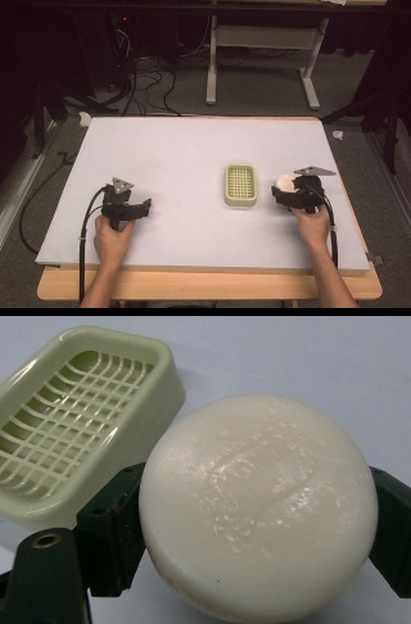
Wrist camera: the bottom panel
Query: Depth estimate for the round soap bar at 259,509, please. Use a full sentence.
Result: From the viewpoint of this photo, the round soap bar at 259,509 is 0.06 metres away.
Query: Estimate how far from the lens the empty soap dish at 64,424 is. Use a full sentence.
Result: From the lens, the empty soap dish at 64,424 is about 0.16 metres away.
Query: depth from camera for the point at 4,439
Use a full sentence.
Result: The z-distance from the camera to the point at 4,439 is 0.16 metres.
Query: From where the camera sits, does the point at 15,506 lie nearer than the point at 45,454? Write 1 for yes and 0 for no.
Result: 1
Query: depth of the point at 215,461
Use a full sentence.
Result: Relative to the camera, the point at 215,461 sits at a depth of 0.07 metres.
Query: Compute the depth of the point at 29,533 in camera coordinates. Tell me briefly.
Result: The point at 29,533 is at a depth of 0.15 metres.
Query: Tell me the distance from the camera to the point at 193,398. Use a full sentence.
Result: From the lens, the point at 193,398 is about 0.19 metres away.
